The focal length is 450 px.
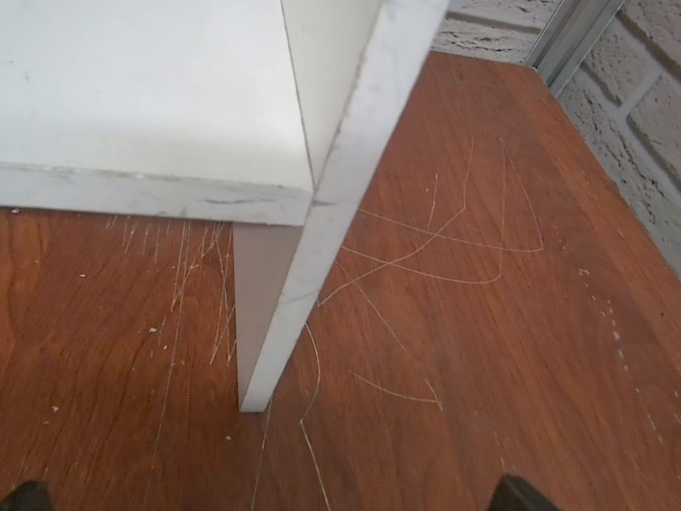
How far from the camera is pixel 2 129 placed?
79mm

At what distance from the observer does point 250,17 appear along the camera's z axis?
128mm

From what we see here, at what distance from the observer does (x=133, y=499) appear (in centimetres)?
15.1

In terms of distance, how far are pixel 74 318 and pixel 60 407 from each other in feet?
0.119

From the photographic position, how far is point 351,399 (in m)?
0.201

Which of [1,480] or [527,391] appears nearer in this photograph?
[1,480]

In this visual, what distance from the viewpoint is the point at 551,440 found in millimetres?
223

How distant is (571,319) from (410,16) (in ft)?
0.809

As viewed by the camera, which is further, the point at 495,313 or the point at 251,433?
the point at 495,313

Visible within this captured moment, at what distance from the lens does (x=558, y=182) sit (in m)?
0.356

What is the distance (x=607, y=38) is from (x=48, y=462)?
20.43 inches

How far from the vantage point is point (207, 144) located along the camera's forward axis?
9.3 cm

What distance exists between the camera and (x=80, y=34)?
0.102 metres

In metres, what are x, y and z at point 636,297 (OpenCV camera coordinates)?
(0.179, 0.024, 0.304)

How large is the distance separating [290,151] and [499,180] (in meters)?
0.268

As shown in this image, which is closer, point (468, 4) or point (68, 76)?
point (68, 76)

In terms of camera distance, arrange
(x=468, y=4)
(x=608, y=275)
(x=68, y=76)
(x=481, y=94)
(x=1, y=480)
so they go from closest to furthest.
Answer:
(x=68, y=76) < (x=1, y=480) < (x=608, y=275) < (x=481, y=94) < (x=468, y=4)

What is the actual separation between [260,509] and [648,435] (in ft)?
0.643

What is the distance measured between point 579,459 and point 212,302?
18.2cm

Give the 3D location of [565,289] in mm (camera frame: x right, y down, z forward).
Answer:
(131, 19, 289)

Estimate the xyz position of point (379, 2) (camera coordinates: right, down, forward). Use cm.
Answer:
(0.5, -3.5, 6.8)

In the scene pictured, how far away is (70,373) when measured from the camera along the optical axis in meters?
0.167

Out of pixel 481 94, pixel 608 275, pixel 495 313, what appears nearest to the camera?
pixel 495 313
